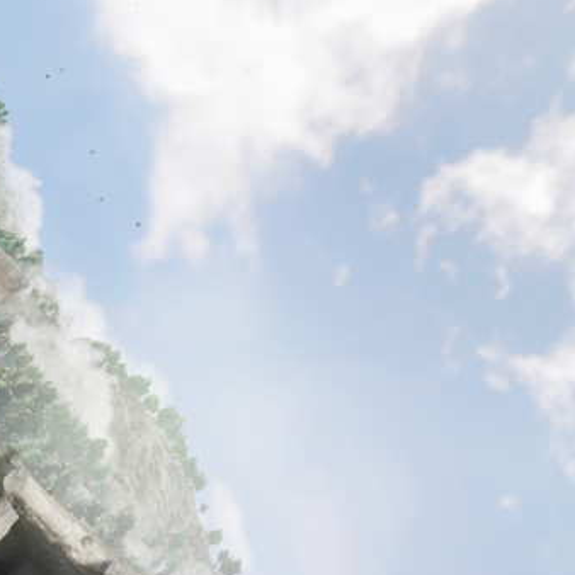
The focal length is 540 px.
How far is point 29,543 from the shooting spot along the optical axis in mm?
9473

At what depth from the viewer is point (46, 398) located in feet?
251

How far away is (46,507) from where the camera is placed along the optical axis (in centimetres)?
729

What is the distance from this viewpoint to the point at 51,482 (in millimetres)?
75757

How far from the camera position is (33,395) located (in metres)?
74.9

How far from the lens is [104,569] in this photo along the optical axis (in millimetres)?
7490

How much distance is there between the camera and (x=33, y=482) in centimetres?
730

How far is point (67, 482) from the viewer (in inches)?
3043

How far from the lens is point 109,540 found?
2567 inches
